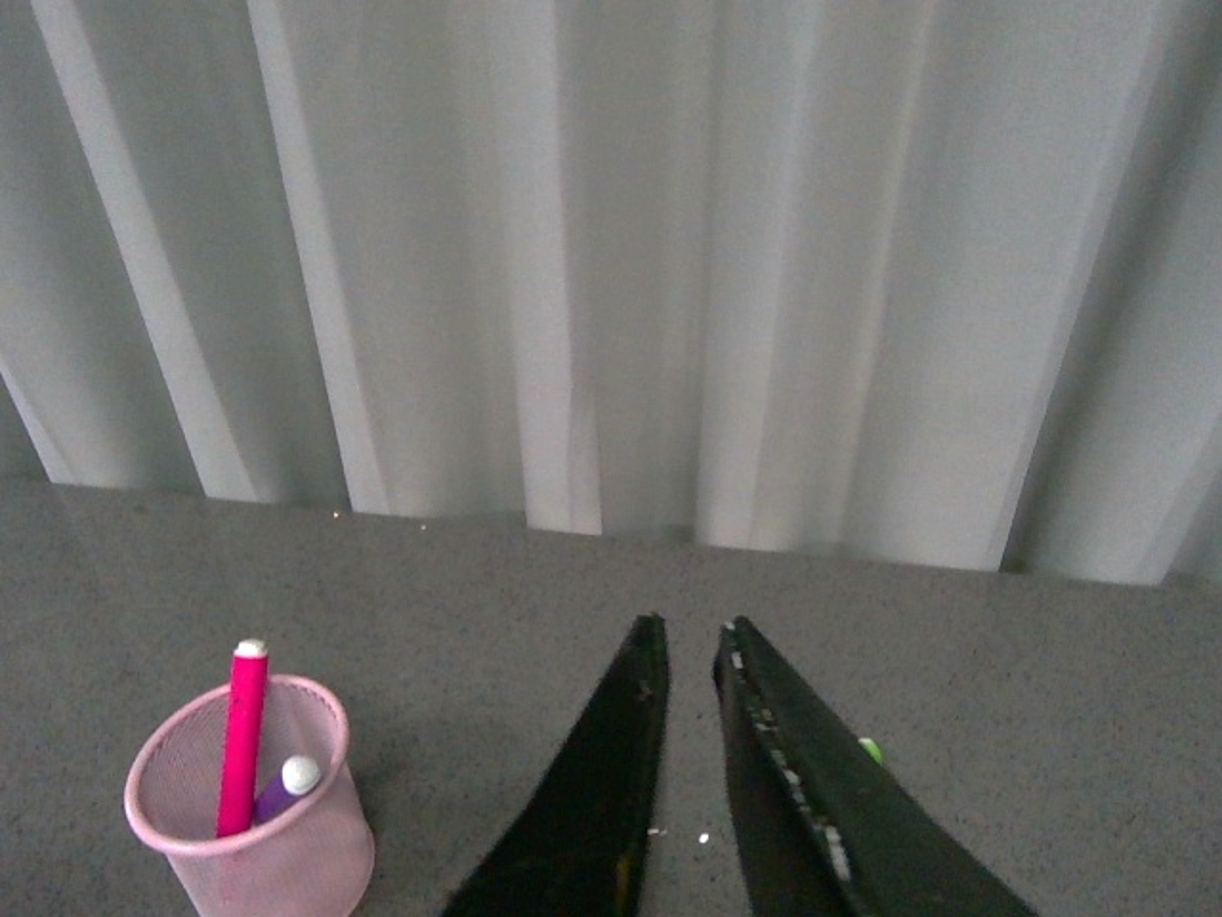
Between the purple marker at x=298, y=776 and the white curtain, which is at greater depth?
the white curtain
